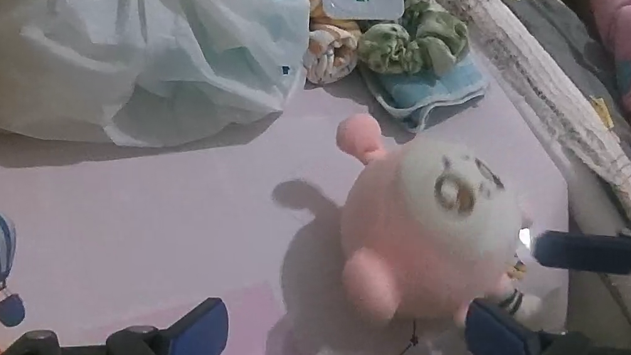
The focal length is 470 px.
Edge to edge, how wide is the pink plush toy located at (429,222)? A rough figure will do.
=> around 7 cm
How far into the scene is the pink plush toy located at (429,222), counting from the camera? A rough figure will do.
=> around 17 cm
